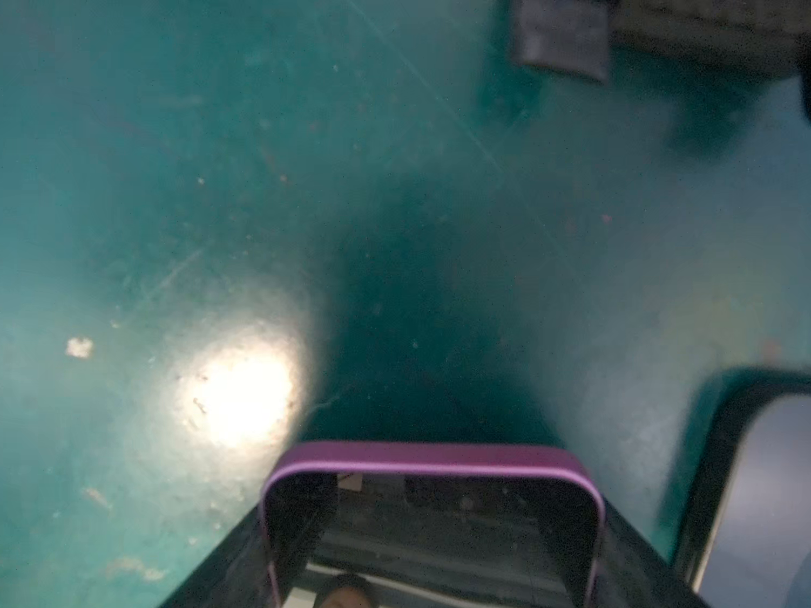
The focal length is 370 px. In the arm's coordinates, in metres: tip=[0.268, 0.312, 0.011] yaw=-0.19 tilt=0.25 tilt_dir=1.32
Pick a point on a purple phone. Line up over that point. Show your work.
Purple phone: at (432, 521)
Going straight down, the gripper lands at: (417, 506)
Error right in the image ≈ 0.003 m
Error up in the image ≈ 0.007 m (measured in the arm's xy plane; from this camera angle, the point appears below the landing spot)
Image right, in the arm's axes = (cos(yaw), sin(yaw)) = (cos(-0.19), sin(-0.19)) = (0.982, -0.189)
Image up, in the arm's axes = (-sin(yaw), cos(yaw)) = (0.189, 0.982)
Move = error right × image right + error up × image up = 0.003 × (0.982, -0.189) + 0.007 × (0.189, 0.982) = (0.004, 0.006) m
Goal = tip + move = (0.268, 0.312) + (0.004, 0.006) = (0.272, 0.318) m
Length of the move = √(0.004² + 0.006²) = 0.007 m
Already lined up (within 0.02 m)? 0.007 < 0.02, so yes
